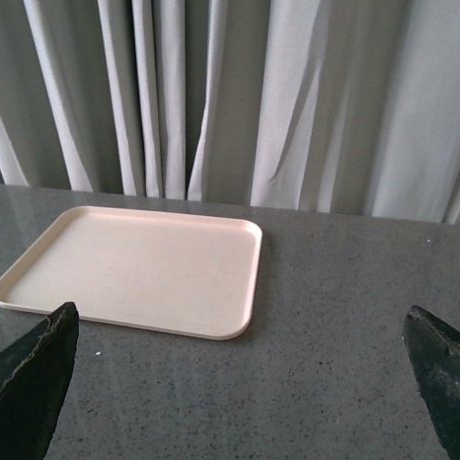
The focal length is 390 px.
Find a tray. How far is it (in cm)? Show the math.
Pixel: (175, 272)
Edges: (24, 251), (254, 283)
Apparent size = sqrt((254 - 24)^2 + (283 - 251)^2) = 232 px
Physical size: about 30.6 cm
Distance from the camera = focal length * physical size / apparent size = 390 * 30.6 / 232 = 51.4 cm
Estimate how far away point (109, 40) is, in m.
0.529
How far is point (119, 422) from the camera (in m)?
0.332
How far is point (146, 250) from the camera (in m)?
0.542
